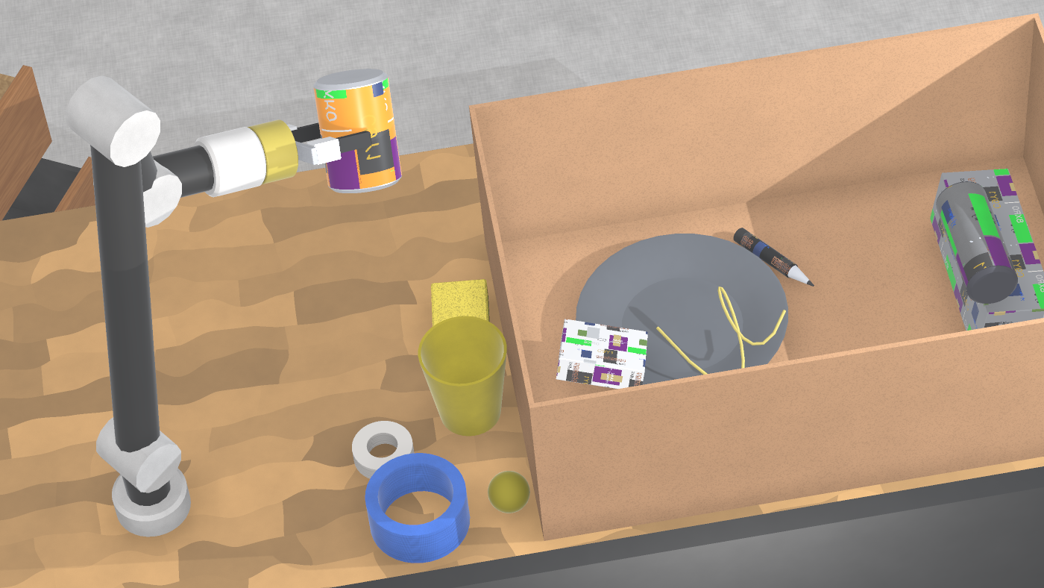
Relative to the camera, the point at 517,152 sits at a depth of 3.33 meters.
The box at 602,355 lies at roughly 3.25 meters from the camera.
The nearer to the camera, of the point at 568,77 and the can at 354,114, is the can at 354,114.
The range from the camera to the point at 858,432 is 3.13 meters.
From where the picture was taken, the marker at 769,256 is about 3.38 meters away.
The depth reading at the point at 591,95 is 3.28 meters.
